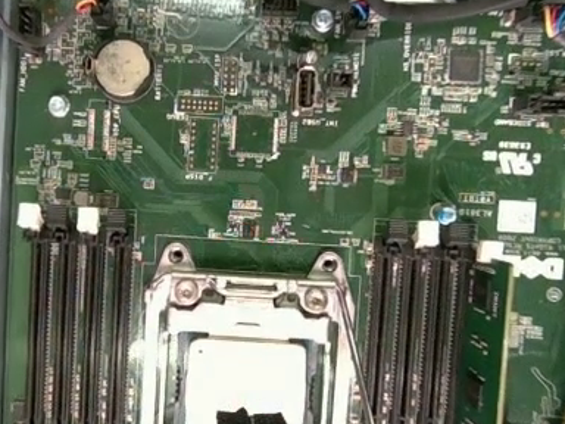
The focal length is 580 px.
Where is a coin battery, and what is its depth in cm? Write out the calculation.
Position in the image: (119, 68)
Edges: (104, 45), (142, 92)
Size in the image = √((142 − 104)² + (92 − 45)²) = 60 px
Actual size ≈ 2.2 cm
Distance = focal length × actual size ÷ size in the image = 580 × 2.2 ÷ 60 = 21.3 cm
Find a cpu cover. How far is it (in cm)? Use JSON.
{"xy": [243, 292], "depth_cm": 20.8}
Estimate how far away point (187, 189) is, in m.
0.214
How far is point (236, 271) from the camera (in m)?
0.212
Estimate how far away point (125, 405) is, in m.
0.216
